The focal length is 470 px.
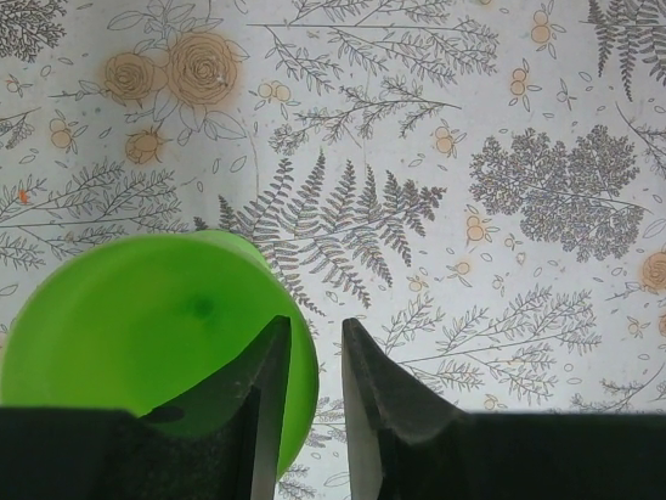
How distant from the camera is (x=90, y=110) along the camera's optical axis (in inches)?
10.51

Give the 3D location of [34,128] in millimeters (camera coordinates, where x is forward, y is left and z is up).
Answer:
(262, 168, 69)

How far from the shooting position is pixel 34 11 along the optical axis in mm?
259

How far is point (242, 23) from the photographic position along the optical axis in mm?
278

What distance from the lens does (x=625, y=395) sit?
0.337 metres

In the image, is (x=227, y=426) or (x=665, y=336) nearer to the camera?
(x=227, y=426)

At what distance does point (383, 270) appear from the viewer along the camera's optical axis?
0.989 feet

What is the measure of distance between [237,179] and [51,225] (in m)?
0.110

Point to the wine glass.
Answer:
(136, 324)

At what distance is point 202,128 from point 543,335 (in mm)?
260

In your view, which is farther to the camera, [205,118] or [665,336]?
[665,336]

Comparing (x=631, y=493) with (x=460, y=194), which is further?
(x=460, y=194)

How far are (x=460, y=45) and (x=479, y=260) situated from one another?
136mm

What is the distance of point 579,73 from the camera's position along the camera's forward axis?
0.314 m

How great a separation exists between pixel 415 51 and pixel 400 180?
0.079 m

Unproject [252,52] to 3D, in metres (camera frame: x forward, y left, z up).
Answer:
(0.280, 0.048, 0.115)

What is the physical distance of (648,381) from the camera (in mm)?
340

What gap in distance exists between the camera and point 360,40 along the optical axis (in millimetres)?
290
